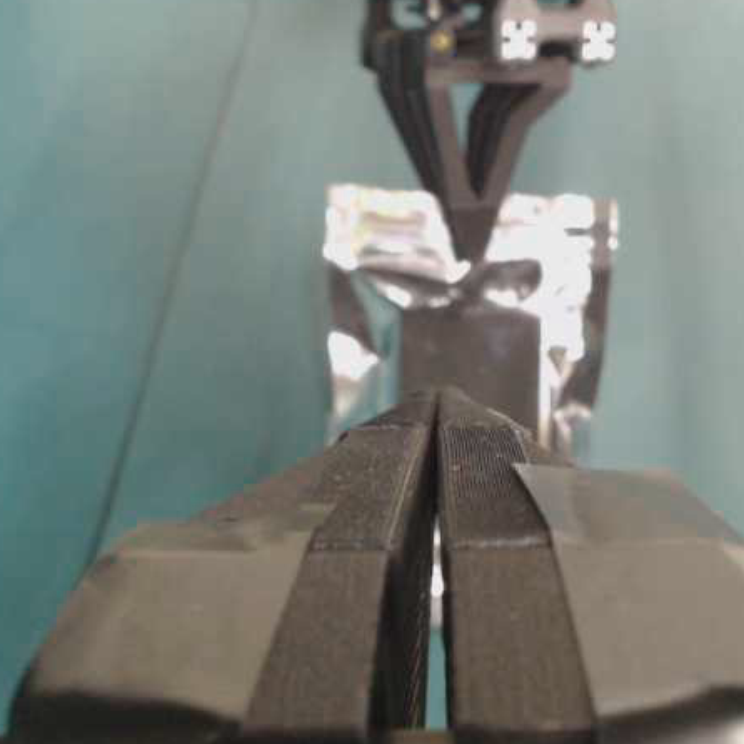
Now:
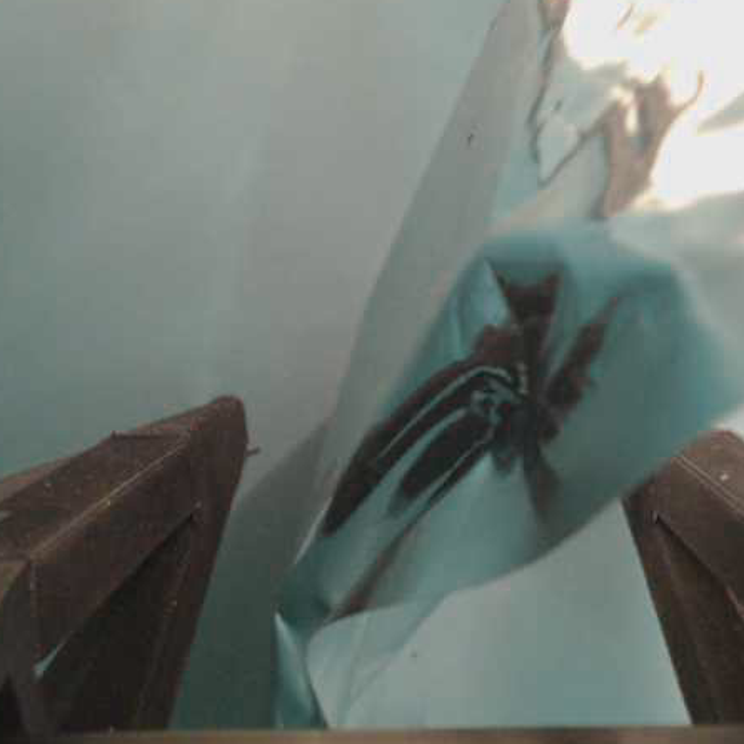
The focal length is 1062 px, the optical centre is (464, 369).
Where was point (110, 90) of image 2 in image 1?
[274, 266]
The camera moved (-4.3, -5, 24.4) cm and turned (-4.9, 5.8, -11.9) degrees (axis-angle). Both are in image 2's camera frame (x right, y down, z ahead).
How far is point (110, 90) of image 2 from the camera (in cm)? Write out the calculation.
In image 1: (274, 266)
Lens distortion: small
With the camera's turn undone = (274, 266) rotated by (4.9, -5.8, 11.9) degrees = (194, 121)
Shift in x = 194 − 110 = 84 px
Pixels from centre = 194 − 464 = -270 px
Depth = (focal length × move right − pixels from centre × move ahead) ÷ shift = (1062 × (-4.3) − (-270) × 24.4) ÷ 84 = (-4566.6 − (-6588)) ÷ 84 = 2021.4 ÷ 84 = 24.1 cm
